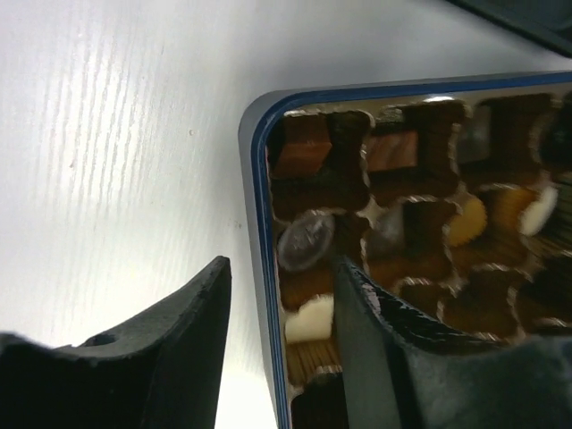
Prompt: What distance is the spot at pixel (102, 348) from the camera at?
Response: From the lens, the spot at pixel (102, 348) is about 6.5 centimetres away.

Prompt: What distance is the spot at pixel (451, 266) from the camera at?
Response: From the lens, the spot at pixel (451, 266) is about 19.1 centimetres away.

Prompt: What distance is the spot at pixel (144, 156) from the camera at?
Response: From the lens, the spot at pixel (144, 156) is about 18.5 centimetres away.

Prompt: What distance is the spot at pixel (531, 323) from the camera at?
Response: From the lens, the spot at pixel (531, 323) is about 21.5 centimetres away.

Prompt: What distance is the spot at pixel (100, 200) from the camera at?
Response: From the lens, the spot at pixel (100, 200) is about 18.7 centimetres away.

